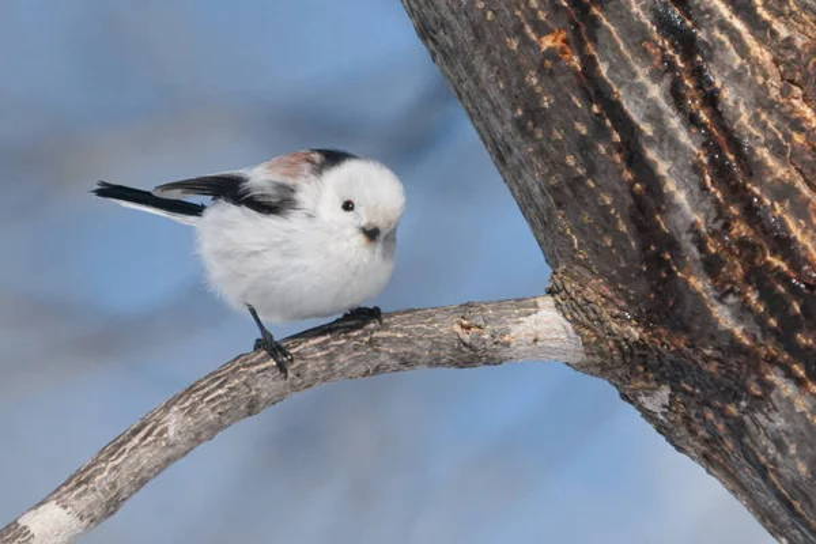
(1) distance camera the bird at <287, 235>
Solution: approximately 14.2 in
